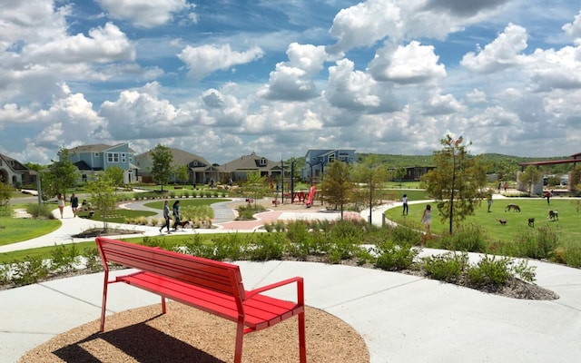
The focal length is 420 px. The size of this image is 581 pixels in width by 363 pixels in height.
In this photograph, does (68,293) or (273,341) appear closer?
(273,341)

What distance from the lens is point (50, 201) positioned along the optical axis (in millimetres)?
44750

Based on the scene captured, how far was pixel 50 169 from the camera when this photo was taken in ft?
130

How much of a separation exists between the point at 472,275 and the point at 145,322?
17.4ft

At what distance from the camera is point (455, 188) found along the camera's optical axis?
18.2m

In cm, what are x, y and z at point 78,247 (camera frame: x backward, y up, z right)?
(-1350, -209, -674)

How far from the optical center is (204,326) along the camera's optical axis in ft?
18.3

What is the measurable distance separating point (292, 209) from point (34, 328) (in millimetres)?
29730

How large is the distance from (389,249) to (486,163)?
548 inches

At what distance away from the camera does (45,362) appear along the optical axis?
4.61 m

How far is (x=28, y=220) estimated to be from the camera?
2353 cm

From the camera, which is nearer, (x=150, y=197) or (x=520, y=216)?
(x=520, y=216)

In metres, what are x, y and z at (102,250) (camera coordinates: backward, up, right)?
(-5.73, -0.94, -2.54)

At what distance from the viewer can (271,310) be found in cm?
439

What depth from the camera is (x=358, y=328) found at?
5441 millimetres

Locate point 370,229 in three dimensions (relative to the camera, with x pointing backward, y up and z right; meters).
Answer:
(-15.75, -1.77, 2.98)

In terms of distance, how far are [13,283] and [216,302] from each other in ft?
18.2

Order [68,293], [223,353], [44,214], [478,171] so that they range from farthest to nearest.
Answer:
1. [44,214]
2. [478,171]
3. [68,293]
4. [223,353]

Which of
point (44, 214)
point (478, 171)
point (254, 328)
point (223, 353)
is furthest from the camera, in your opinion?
point (44, 214)

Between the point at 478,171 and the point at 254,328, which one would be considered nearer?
the point at 254,328

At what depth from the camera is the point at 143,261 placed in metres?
5.00

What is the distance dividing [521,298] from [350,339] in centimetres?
328

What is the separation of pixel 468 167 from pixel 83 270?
15216mm
